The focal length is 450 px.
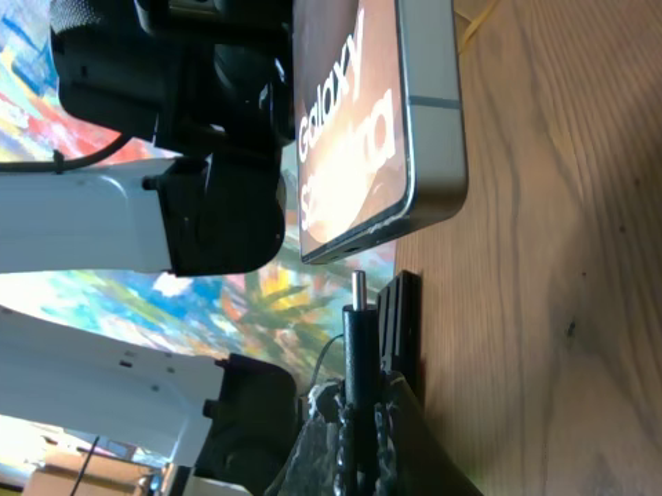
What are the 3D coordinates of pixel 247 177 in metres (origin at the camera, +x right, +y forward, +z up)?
(-0.042, 0.231, 0.036)

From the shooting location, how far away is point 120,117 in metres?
0.218

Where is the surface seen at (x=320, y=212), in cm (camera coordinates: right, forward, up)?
(-0.2, 10.8, 0.8)

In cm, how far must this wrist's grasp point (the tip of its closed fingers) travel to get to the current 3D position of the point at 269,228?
15.7

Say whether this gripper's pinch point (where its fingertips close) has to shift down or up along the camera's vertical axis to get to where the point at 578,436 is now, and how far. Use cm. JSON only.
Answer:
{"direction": "down", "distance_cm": 6.8}

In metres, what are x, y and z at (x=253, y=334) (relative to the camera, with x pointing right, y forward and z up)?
(-0.245, 1.430, -0.273)

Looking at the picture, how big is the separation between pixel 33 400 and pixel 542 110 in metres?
0.446

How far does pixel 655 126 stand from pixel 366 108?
0.278m

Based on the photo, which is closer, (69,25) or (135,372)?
(69,25)

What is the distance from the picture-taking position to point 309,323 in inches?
52.43

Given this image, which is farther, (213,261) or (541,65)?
(541,65)

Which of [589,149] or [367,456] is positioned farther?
[589,149]

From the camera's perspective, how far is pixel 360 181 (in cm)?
7.9

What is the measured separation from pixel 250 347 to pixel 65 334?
120.7cm

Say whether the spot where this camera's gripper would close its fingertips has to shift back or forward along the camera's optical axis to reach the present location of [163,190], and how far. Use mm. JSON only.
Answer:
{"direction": "forward", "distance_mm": 134}

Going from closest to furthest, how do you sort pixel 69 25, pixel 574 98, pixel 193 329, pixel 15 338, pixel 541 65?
pixel 69 25 < pixel 15 338 < pixel 574 98 < pixel 541 65 < pixel 193 329

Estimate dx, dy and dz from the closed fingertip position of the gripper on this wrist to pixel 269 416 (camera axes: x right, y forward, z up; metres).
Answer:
(-0.049, 0.238, -0.090)

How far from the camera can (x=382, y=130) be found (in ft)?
0.223

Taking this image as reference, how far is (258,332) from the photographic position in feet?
4.653

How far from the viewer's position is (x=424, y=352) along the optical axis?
42.5cm

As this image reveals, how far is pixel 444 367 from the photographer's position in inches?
15.06

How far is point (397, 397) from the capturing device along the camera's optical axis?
0.083 meters

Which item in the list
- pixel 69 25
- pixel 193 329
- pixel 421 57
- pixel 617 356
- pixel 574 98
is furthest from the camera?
pixel 193 329

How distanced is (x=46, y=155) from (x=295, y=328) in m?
0.774

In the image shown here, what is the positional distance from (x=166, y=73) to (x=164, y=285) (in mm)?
1213

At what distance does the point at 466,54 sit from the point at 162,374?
57.1 centimetres

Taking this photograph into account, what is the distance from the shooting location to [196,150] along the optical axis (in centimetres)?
23.0
